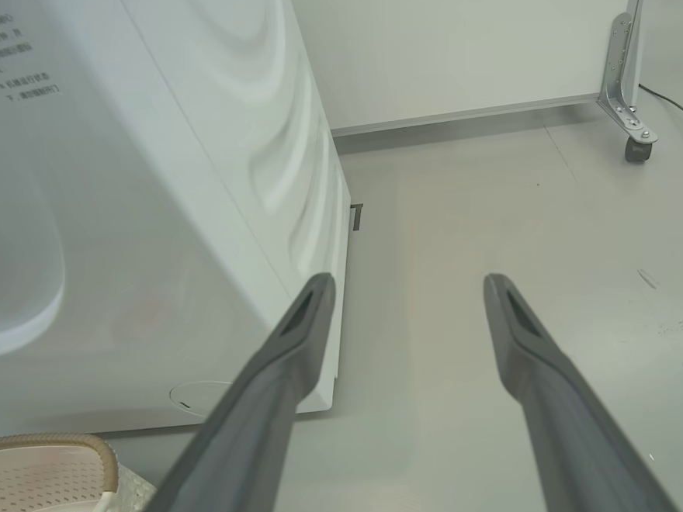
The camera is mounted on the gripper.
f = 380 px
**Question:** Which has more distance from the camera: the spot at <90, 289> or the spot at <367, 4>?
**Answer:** the spot at <367, 4>

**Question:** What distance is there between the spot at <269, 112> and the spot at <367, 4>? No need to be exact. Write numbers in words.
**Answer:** seventeen inches

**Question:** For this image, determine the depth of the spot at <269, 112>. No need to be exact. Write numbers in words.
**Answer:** sixteen inches

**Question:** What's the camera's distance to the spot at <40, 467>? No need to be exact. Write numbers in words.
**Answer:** seventeen inches

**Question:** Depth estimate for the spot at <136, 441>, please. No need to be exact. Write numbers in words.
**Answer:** twenty-one inches

